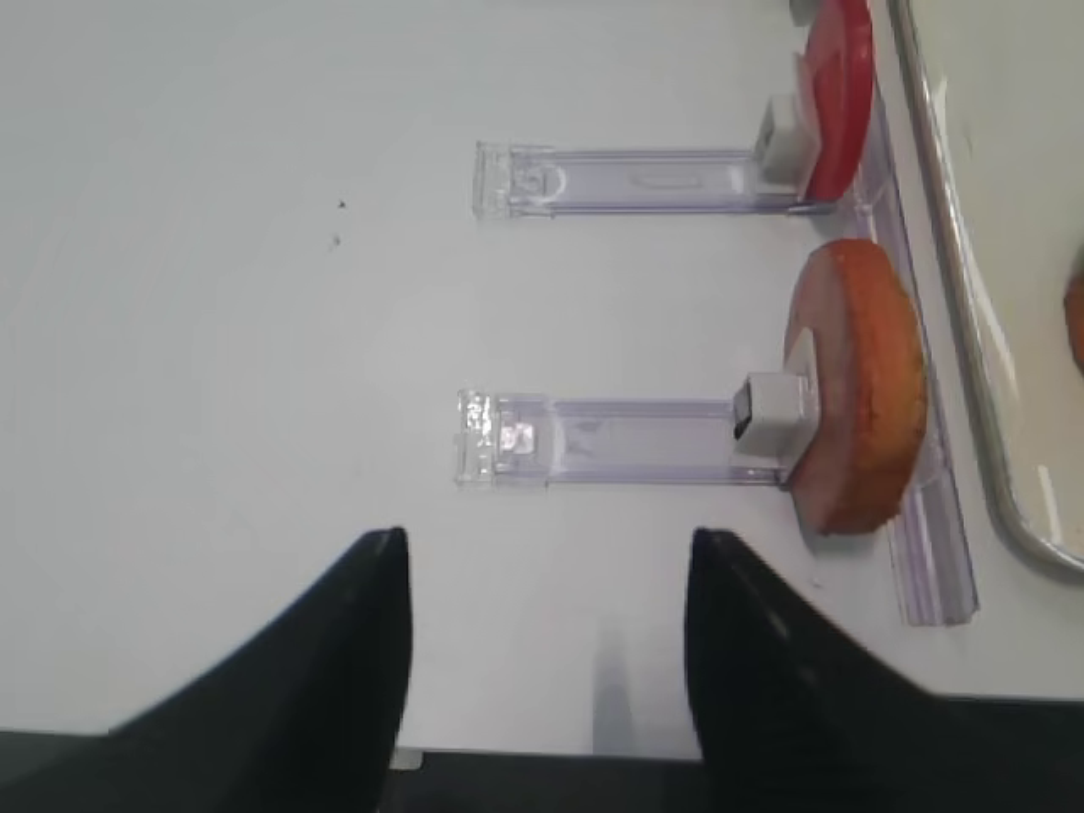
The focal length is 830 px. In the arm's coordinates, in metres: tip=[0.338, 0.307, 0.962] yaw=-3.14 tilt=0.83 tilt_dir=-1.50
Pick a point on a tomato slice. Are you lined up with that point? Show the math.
Tomato slice: pixel (839, 95)
Spot straight below the gripper: (585, 687)
Error right in the image ≈ 0.103 m
Error up in the image ≈ 0.204 m
Image right, in the arm's axes = (cos(yaw), sin(yaw)) = (cos(-3.14), sin(-3.14)) = (-1.000, -0.002)
Image up, in the arm's axes = (-sin(yaw), cos(yaw)) = (0.002, -1.000)
Move = error right * image right + error up * image up = 0.103 * (-1.000, -0.002) + 0.204 * (0.002, -1.000) = (-0.103, -0.204) m
Goal = tip + move = (0.338, 0.307) + (-0.103, -0.204) = (0.235, 0.103) m
Distance to move = sqrt((-0.103)^2 + (-0.204)^2) = 0.229 m
Lined up (within 0.02 m)? 0.229 >= 0.02, so no
